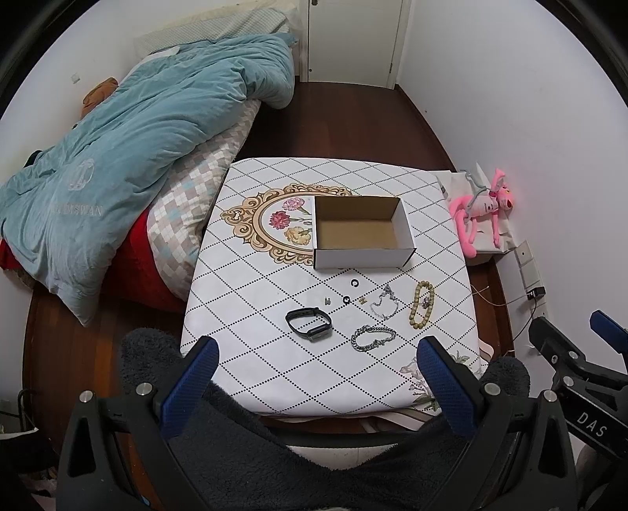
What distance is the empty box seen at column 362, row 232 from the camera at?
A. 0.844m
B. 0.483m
B

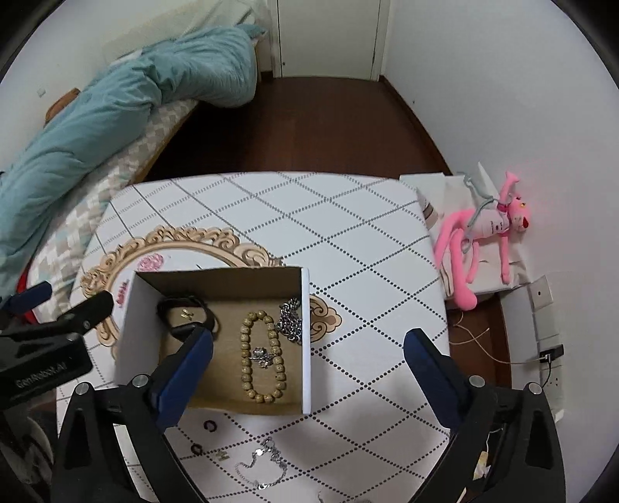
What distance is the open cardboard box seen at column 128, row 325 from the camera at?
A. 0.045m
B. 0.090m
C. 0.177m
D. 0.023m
C

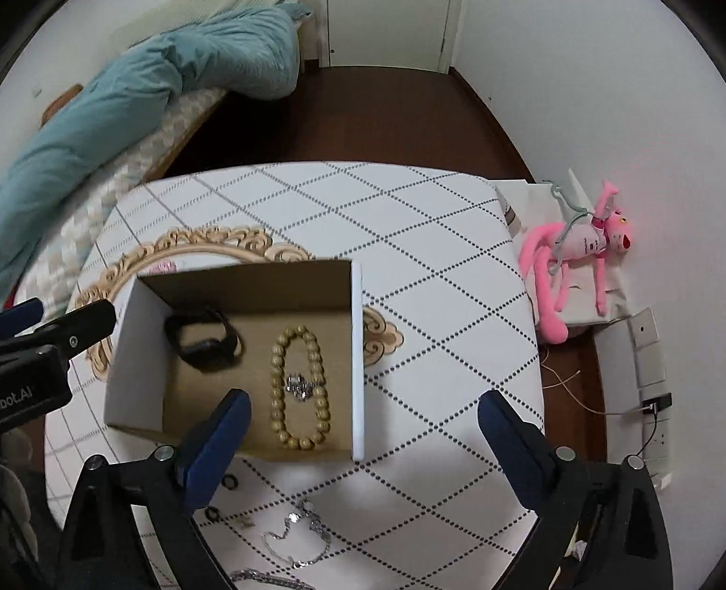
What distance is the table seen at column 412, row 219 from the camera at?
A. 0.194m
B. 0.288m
B

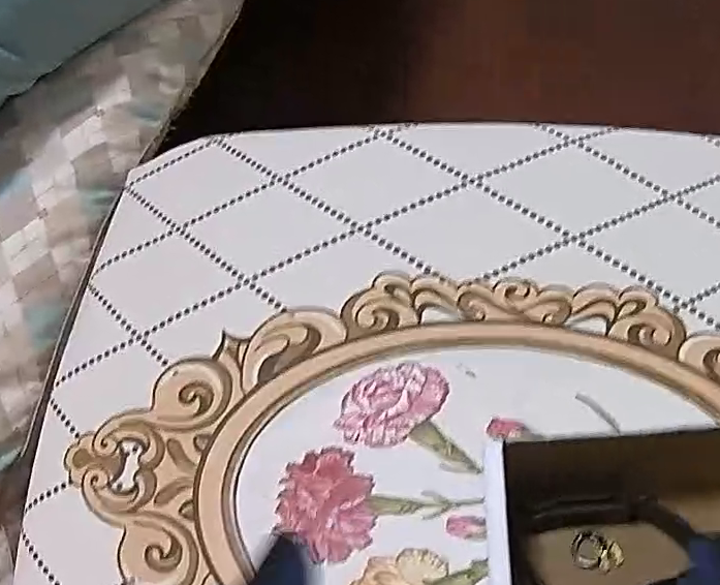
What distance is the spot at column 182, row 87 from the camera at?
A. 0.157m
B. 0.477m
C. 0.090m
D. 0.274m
B

